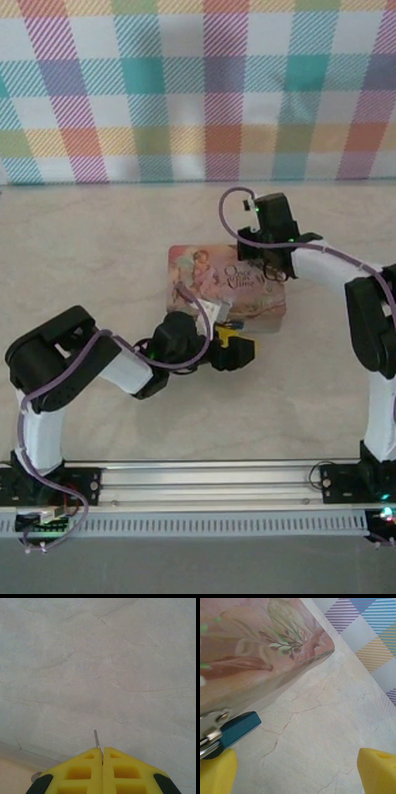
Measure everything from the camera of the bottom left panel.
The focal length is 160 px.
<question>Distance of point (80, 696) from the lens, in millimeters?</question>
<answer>201 millimeters</answer>
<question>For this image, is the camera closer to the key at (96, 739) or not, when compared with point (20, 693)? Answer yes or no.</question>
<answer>Yes</answer>
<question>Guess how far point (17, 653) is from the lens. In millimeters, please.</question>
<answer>248 millimeters</answer>
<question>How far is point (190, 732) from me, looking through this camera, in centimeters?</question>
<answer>16.3 centimeters</answer>
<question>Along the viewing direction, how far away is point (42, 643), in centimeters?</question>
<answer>24.5 centimeters</answer>
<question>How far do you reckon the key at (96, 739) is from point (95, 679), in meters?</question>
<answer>0.075 meters</answer>
